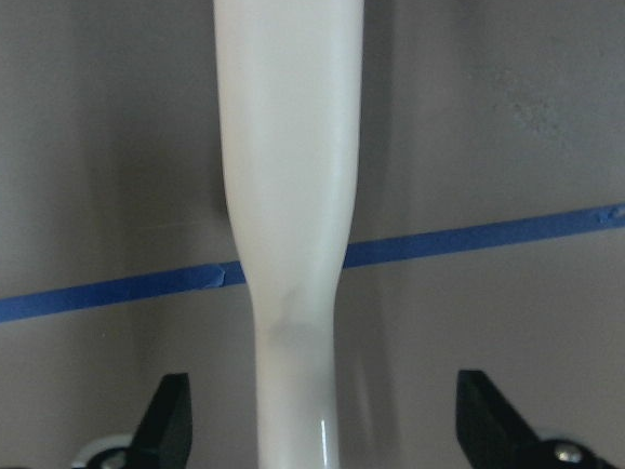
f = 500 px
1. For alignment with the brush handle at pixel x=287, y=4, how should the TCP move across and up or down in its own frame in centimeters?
left: 1.1 centimeters; up: 11.2 centimeters
